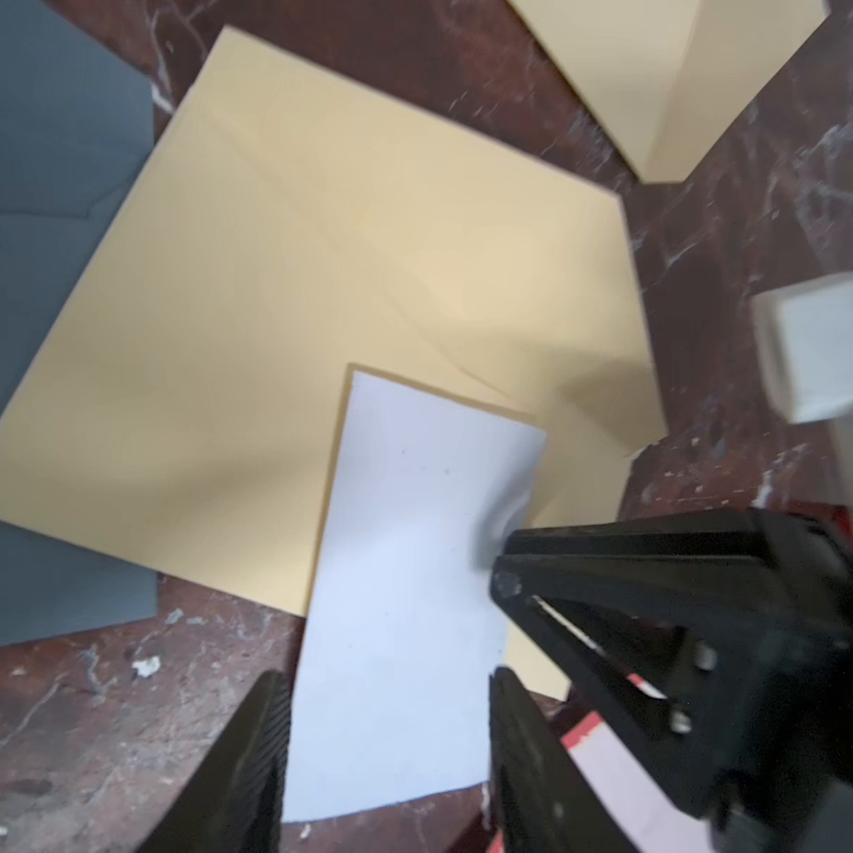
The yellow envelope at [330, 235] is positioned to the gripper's left.
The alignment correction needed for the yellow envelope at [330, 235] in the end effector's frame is 1.9 cm to the left and 7.0 cm up.
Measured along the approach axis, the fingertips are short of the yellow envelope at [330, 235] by 9.3 cm.
